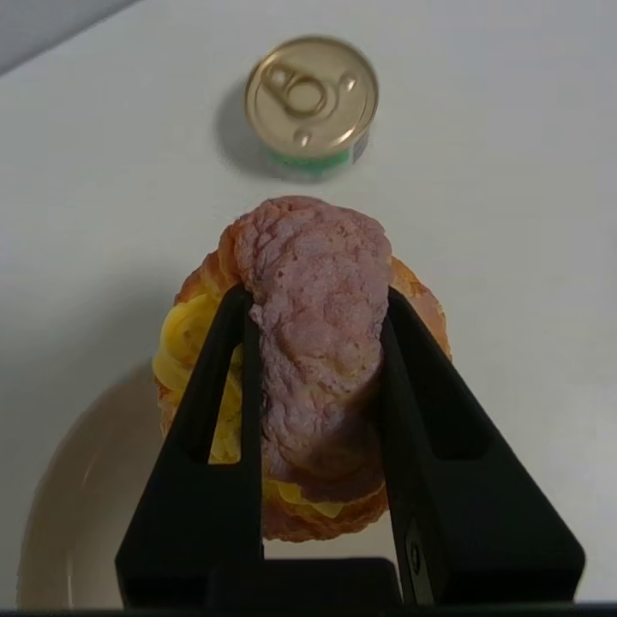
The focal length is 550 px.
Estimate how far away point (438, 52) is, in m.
0.32
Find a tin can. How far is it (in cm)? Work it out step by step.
Position in the image: (311, 91)
Opposite edges: (259, 136), (373, 72)
Size in the image = √((373 − 259)² + (136 − 72)²) = 131 px
Actual size ≈ 6.7 cm
Depth = focal length × actual size ÷ size in the image = 550 × 6.7 ÷ 131 = 28.1 cm
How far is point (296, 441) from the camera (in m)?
0.10
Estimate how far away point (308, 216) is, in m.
0.12
